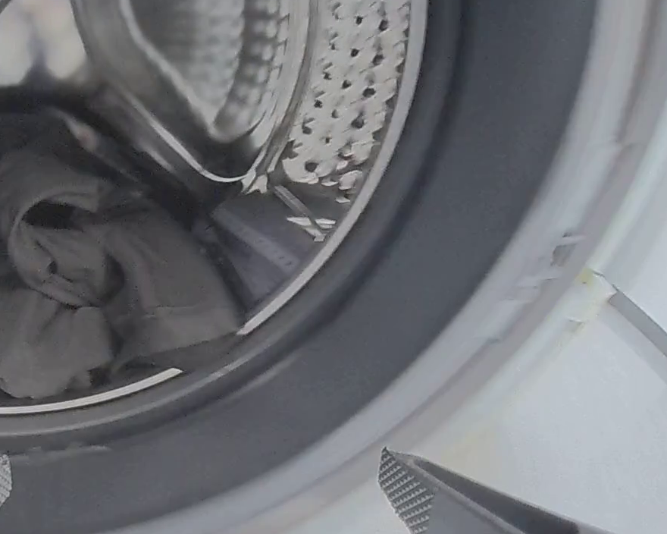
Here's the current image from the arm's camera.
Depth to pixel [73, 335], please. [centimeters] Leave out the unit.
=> 15.3
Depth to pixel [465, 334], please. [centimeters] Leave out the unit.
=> 14.9
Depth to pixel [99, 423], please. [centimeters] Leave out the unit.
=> 15.9
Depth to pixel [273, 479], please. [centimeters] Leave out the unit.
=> 15.0
